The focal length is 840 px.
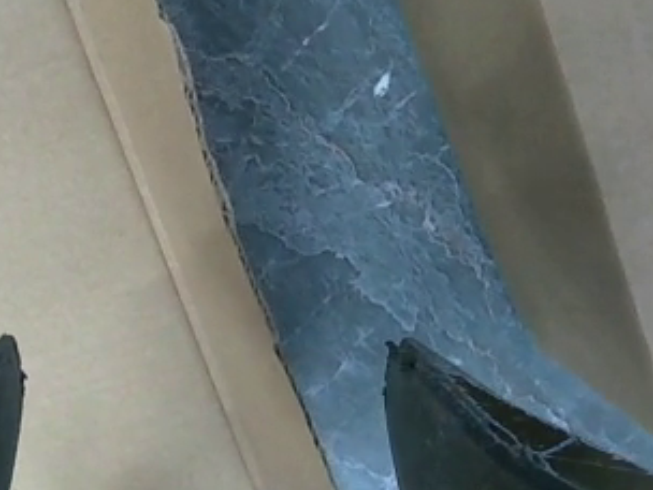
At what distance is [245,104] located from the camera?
0.196 meters

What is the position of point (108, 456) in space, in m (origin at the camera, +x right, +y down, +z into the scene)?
(-0.057, 0.055, 0.213)

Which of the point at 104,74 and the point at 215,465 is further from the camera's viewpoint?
the point at 215,465

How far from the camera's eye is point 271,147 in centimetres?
19.9

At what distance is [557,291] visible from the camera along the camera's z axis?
18.1 cm

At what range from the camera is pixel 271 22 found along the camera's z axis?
0.193 m

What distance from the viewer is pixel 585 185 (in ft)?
0.484

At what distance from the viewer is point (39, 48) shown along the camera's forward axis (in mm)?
188

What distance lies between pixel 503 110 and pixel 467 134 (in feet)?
0.082

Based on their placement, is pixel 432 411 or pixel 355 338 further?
pixel 355 338

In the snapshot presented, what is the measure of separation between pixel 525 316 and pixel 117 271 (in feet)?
0.326

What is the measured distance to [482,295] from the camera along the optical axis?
0.214 metres

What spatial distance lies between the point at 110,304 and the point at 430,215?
81 millimetres

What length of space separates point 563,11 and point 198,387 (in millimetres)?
125

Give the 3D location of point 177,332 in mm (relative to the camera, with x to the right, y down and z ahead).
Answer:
(-38, 22, 207)

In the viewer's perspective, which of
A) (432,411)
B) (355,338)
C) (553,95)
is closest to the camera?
(432,411)

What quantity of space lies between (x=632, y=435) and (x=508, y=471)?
0.149 m

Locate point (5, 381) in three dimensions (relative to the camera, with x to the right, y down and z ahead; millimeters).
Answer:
(-52, 22, 130)

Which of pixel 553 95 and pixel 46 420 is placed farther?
pixel 46 420

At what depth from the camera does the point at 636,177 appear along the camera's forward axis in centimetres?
14.5

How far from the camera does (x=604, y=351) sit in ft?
0.561

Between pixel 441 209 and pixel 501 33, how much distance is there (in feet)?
0.204

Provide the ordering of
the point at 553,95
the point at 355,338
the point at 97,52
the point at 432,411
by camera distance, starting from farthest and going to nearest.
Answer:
the point at 355,338
the point at 97,52
the point at 553,95
the point at 432,411
